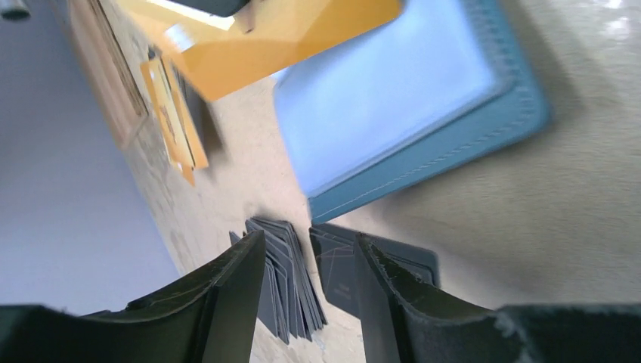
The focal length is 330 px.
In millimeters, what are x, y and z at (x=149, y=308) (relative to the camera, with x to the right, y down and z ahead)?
(-36, 25, 66)

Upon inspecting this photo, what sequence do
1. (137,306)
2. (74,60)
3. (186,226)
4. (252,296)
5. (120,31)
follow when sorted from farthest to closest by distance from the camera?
(74,60) > (186,226) > (120,31) > (252,296) > (137,306)

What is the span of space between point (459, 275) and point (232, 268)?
92 mm

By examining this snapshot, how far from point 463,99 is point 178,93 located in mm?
212

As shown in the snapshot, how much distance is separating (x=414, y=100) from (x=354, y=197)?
0.045m

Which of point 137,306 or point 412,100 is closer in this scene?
point 137,306

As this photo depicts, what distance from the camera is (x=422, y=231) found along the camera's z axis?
0.458 feet

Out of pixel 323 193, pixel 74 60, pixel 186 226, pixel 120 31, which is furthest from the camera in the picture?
pixel 74 60

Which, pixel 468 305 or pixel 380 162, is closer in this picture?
pixel 468 305

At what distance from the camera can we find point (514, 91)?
0.259ft

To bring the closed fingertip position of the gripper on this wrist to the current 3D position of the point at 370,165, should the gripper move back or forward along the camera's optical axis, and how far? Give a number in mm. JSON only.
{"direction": "back", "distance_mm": 31}

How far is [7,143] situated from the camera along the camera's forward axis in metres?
0.510

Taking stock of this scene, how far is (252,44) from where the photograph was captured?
112mm

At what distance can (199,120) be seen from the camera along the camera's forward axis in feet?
0.835

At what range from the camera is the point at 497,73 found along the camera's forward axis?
0.079m

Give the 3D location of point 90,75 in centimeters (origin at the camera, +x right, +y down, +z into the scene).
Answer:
(-35.3, -16.4, 48.2)

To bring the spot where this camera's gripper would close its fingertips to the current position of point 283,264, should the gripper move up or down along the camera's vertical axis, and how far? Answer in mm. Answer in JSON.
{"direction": "down", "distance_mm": 30}

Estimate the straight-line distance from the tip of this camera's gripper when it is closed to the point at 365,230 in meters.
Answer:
0.034

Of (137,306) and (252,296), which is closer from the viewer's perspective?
(137,306)

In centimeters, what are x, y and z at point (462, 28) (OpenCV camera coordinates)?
(3.5, -4.0, 8.3)

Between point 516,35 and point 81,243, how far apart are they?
2.182 feet

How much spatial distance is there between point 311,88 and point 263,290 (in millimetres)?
170

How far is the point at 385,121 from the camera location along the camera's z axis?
108 mm

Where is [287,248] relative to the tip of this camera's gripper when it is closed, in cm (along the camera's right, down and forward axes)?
(-1.7, 1.8, 6.4)

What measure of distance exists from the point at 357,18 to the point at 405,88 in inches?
1.03

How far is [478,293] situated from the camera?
13.0 centimetres

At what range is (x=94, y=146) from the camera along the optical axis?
574 millimetres
